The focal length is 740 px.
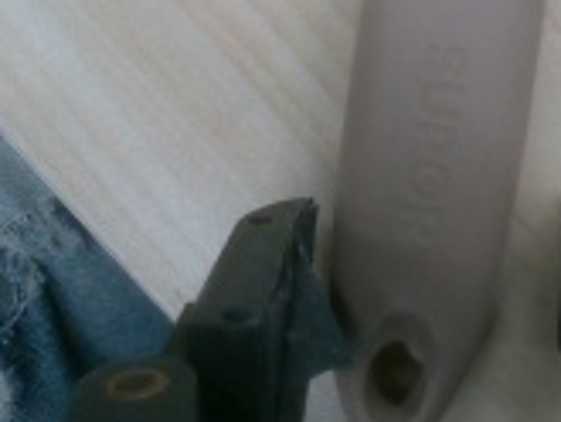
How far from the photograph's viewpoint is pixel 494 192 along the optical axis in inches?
3.78

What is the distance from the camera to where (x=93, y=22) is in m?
0.114

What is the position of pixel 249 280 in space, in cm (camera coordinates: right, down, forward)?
(-0.3, 0.7, 7.6)

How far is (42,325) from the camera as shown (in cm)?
17.4

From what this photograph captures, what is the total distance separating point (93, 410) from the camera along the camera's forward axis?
0.215ft

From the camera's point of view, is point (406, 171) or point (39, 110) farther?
point (39, 110)

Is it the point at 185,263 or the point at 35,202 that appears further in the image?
the point at 35,202

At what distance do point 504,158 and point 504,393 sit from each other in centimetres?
3.9

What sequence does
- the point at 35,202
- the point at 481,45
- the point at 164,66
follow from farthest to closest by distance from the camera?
the point at 35,202 → the point at 164,66 → the point at 481,45

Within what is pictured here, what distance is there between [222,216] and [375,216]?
0.027 metres

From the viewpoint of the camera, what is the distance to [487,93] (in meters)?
0.093

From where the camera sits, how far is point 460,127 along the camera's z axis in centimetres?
9.4

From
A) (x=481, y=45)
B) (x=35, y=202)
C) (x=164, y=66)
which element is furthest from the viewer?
(x=35, y=202)

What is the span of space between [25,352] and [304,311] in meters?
0.109

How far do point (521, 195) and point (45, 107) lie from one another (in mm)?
73

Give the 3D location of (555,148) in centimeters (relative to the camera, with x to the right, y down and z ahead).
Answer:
(4.0, -0.9, 10.2)

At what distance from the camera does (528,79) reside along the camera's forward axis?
0.308 feet

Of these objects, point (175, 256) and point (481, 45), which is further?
point (175, 256)

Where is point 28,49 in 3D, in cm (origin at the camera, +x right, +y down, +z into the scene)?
(-3.8, -2.5, 11.7)

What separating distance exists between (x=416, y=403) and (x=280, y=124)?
0.045 metres

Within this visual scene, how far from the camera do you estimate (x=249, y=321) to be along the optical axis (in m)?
0.069

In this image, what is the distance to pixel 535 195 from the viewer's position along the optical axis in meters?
0.104

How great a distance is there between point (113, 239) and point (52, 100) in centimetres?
2.3
